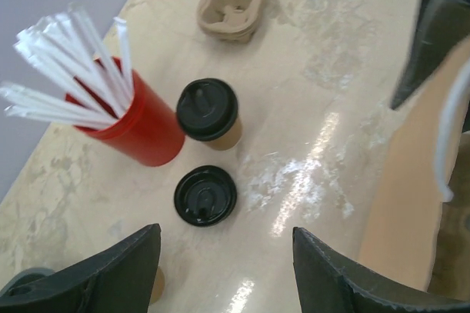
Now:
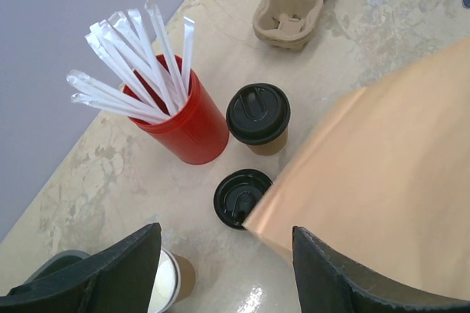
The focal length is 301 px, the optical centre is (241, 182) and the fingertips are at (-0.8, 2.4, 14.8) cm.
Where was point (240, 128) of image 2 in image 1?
[190, 125]
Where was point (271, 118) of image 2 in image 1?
[219, 113]
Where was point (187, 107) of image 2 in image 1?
[132, 109]
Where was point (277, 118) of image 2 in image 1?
[225, 112]
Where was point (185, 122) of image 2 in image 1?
[132, 125]
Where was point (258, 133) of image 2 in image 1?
[209, 128]
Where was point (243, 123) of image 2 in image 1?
[193, 120]
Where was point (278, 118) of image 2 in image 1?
[227, 111]
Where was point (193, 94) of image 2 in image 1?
[137, 96]
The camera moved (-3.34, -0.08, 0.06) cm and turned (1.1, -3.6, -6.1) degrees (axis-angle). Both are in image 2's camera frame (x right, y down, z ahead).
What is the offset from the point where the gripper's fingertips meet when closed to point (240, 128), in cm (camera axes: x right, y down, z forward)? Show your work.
Match in image 1: (190, 125)
Lens distortion: small
With the camera's turn undone = (190, 125) rotated by (-1.1, 3.6, 6.1) degrees = (215, 127)
Shift in x = 215 − 240 = -25 px
Pixels from centre = 215 − 241 = -26 px
Depth = (focal length × move right − pixels from centre × move ahead) ÷ shift = (301 × (-3.34) − (-26) × 0.06) ÷ (-25) = (-1005.34 − (-1.56)) ÷ (-25) = -1003.78 ÷ (-25) = 40.2 cm
Right of the camera = (x − centre x) × depth ÷ focal length = (240 − 241) × 40.2 ÷ 301 = -0.1 cm
Down from the camera = (y − centre y) × depth ÷ focal length = (128 − 182) × 40.2 ÷ 301 = -7.2 cm
Offset = (right, down, depth) − fingertips = (-0.1, -7.2, 40.2) − (-0.8, 2.4, 14.8) = (0.7, -9.6, 25.4) cm
Is that point where the fingertips would close? no
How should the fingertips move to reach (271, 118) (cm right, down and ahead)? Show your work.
Match in image 1: (219, 113)
Lens distortion: small
With the camera's turn undone = (219, 113) rotated by (-1.1, 3.6, 6.1) degrees = (245, 118)
Shift in x = 245 − 271 = -26 px
Pixels from centre = 245 − 241 = 4 px
Depth = (focal length × move right − pixels from centre × move ahead) ÷ shift = (301 × (-3.34) − 4 × 0.06) ÷ (-26) = (-1005.34 − 0.24) ÷ (-26) = -1005.58 ÷ (-26) = 38.7 cm
Right of the camera = (x − centre x) × depth ÷ focal length = (271 − 241) × 38.7 ÷ 301 = 3.9 cm
Down from the camera = (y − centre y) × depth ÷ focal length = (118 − 182) × 38.7 ÷ 301 = -8.2 cm
Offset = (right, down, depth) − fingertips = (3.9, -8.2, 38.7) − (-0.8, 2.4, 14.8) = (4.7, -10.6, 23.9) cm
Is that point where the fingertips would close? no
